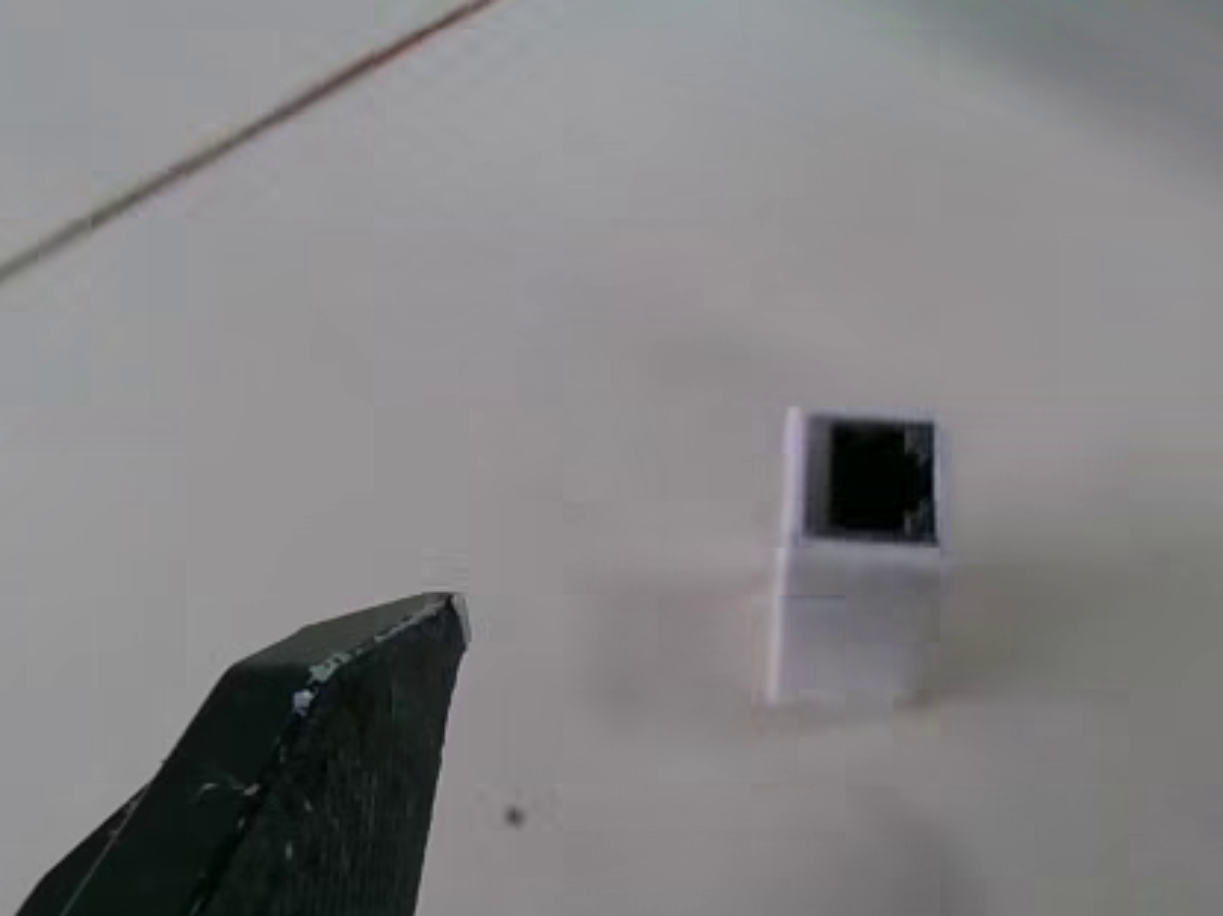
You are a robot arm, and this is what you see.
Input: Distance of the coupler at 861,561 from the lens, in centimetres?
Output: 11.9
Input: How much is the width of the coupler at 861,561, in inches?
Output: 0.6
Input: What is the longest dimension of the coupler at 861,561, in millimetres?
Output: 34
